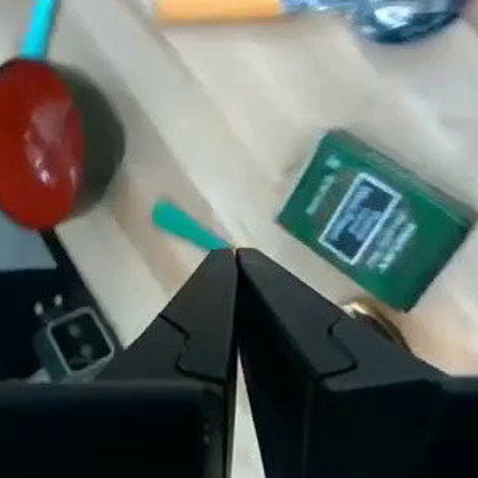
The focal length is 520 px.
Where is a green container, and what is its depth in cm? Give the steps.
Position in the image: (379, 223)
Edges: (301, 177), (443, 265)
Span in pixels = √((443 − 301)² + (265 − 177)²) = 167 px
True span ≈ 7.7 cm
Depth = focal length × true span / span in pixels = 520 × 7.7 / 167 = 24.0 cm
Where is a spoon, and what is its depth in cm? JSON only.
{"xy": [408, 0], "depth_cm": 24.0}
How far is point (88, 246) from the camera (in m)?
0.415
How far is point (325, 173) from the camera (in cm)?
26.0
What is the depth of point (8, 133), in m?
0.371
